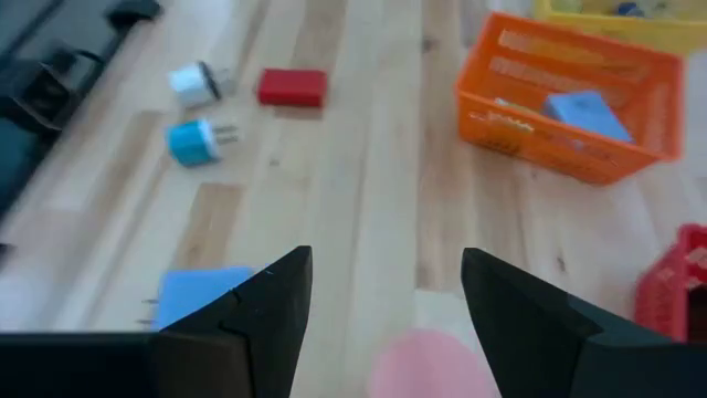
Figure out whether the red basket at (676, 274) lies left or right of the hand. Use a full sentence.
The lateral correction needed for the red basket at (676, 274) is to the right.
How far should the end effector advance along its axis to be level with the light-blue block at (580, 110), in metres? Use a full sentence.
The fingertips would come level with the light-blue block at (580, 110) after a forward move of 0.200 metres.
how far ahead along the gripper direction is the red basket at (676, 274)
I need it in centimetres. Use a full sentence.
Counting only the direction the gripper points, the red basket at (676, 274) is ahead of the jaw tips by 7.6 centimetres.
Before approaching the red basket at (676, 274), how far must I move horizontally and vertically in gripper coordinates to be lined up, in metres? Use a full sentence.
The in-plane displacement from the gripper axis to the red basket at (676, 274) amounts to 0.169 metres right and 0.052 metres down.
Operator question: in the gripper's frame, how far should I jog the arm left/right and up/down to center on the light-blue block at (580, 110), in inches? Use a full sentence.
In gripper coordinates, pointing the fingers straight at the light-blue block at (580, 110) calls for a shift of 6.8 inches right and 0.9 inches up.
